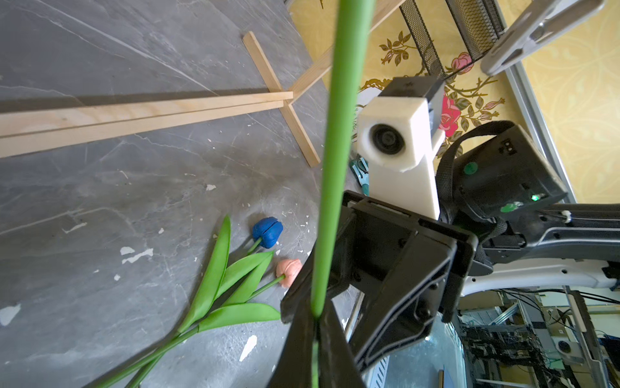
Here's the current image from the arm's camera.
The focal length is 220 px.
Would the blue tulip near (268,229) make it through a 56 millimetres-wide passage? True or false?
true
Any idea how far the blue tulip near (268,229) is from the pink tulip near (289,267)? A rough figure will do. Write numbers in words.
fifty-eight millimetres
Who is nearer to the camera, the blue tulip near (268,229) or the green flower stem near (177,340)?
the green flower stem
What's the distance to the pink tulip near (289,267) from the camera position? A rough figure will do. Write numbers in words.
two hundred ninety-eight millimetres
